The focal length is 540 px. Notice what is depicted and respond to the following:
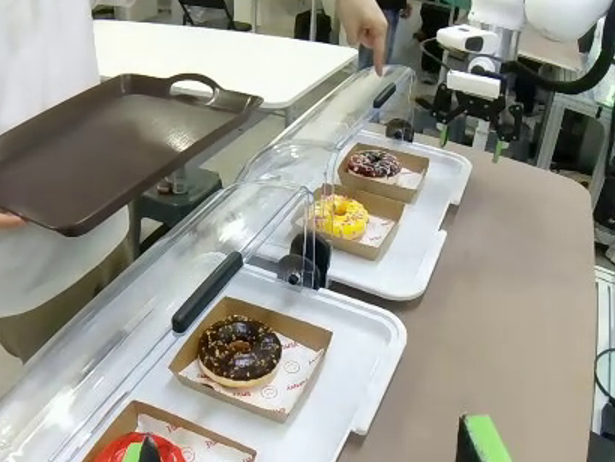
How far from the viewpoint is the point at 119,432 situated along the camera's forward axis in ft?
1.579

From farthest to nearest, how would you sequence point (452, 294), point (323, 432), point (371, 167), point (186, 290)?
1. point (371, 167)
2. point (452, 294)
3. point (323, 432)
4. point (186, 290)

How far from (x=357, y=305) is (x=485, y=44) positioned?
1.407 feet

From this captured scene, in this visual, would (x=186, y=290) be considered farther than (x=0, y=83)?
No

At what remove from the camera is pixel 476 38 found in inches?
29.37

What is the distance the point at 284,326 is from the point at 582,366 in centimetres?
39.1

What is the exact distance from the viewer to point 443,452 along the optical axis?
522 millimetres

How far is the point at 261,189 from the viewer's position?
564 millimetres

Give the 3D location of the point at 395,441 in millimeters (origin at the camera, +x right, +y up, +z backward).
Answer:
(94, -216, -531)

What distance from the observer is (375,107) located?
0.744 m

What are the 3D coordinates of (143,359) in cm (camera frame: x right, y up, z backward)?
(-11.6, -9.0, -36.5)

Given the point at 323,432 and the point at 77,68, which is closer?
the point at 323,432

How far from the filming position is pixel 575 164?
2.581m

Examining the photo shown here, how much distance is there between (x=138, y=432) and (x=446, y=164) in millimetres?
748

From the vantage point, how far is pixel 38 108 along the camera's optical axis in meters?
0.628

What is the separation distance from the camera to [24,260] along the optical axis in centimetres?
69.9

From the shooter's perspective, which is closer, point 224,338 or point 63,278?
point 224,338

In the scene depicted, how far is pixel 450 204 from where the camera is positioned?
35.68 inches

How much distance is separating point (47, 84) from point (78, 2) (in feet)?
0.411

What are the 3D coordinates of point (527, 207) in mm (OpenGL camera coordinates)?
(396, 47, -928)

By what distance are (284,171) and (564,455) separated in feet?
1.461

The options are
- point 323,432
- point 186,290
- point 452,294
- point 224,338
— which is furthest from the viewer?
point 452,294
